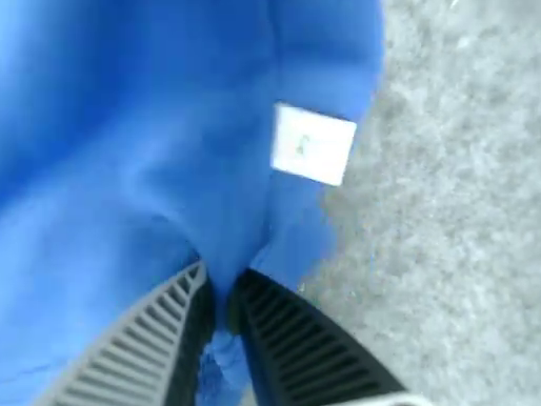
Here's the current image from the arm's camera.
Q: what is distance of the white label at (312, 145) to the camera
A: Approx. 16.2 centimetres.
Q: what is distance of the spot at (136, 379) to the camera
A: Approx. 8.6 centimetres.
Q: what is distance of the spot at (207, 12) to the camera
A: Approx. 15.7 centimetres.
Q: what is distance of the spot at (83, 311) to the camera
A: Approx. 16.3 centimetres.
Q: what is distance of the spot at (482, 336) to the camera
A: Approx. 17.3 centimetres.
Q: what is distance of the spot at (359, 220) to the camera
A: Approx. 17.7 centimetres.
